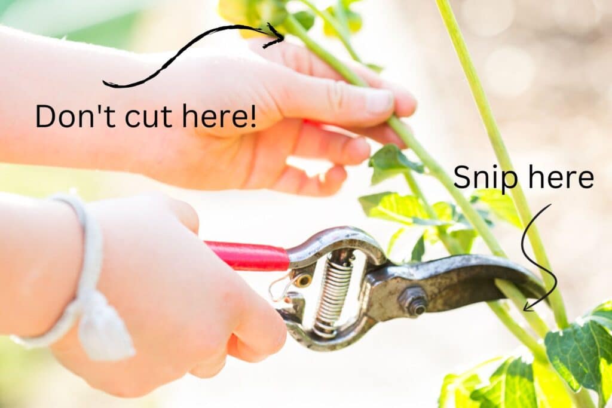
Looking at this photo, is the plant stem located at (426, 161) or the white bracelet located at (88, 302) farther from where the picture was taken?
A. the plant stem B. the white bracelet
A
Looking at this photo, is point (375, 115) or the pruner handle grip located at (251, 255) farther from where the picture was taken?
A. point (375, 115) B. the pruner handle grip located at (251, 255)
A
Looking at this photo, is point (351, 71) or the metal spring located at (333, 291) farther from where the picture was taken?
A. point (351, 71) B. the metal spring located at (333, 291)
A
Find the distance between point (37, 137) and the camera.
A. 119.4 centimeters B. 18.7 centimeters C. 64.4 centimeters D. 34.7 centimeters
C
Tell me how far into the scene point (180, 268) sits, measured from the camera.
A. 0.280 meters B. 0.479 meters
B
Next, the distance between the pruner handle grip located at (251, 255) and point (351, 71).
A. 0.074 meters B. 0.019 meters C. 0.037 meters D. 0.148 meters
D
